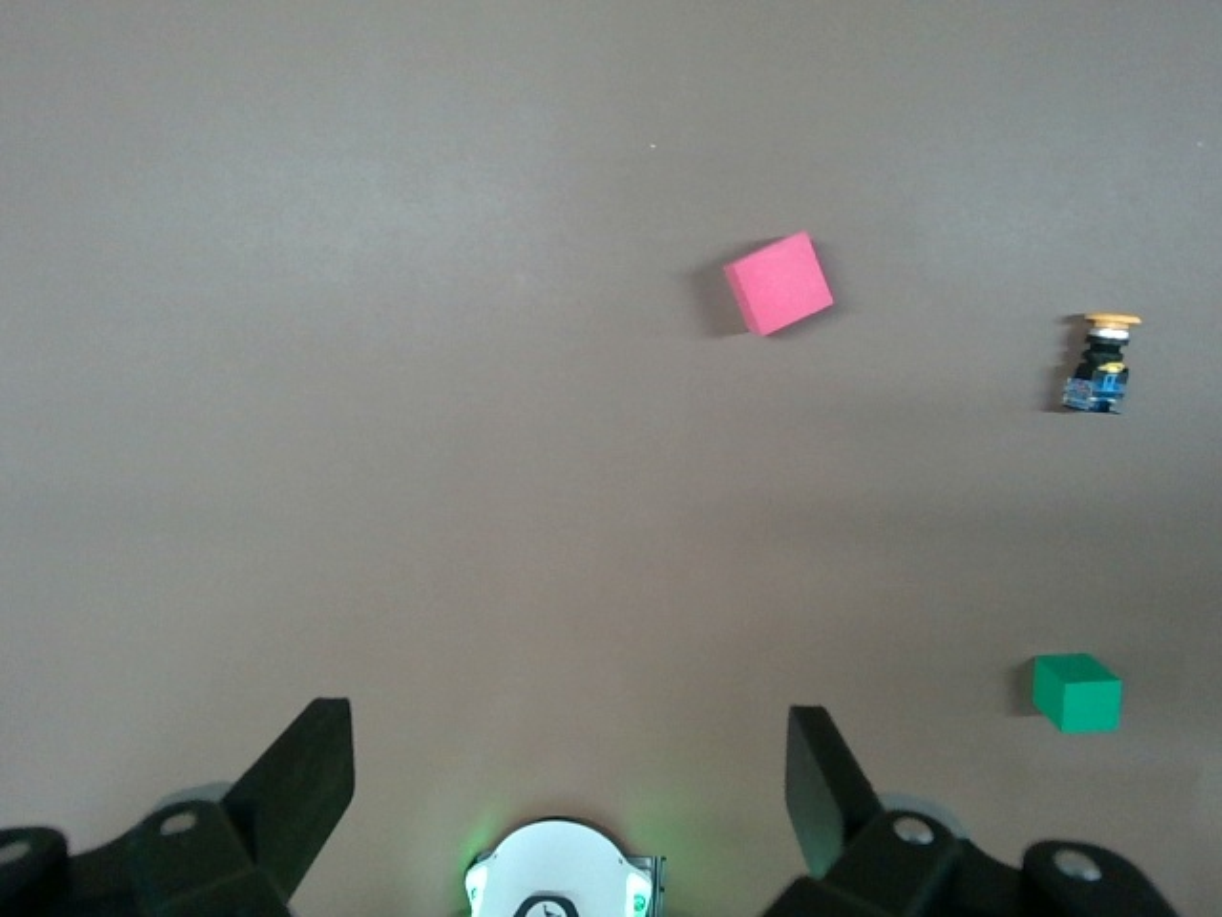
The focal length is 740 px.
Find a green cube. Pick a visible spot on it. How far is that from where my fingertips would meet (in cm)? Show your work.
Where the fingertips would meet: at (570, 746), depth ≈ 16.4 cm
Green cube: at (1075, 692), depth ≈ 64.3 cm
Ahead = object depth − fingertip depth = 64.3 − 16.4 = 47.9 cm
Right of the fingertips ≈ 41.3 cm
Down from the fingertips ≈ 13.6 cm
Distance = √(ahead² + right² + down²) = √(47.9² + 41.3² + 13.6²) = 64.7 cm
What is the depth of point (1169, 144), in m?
0.584
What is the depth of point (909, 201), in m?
0.600
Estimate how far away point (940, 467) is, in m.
0.652
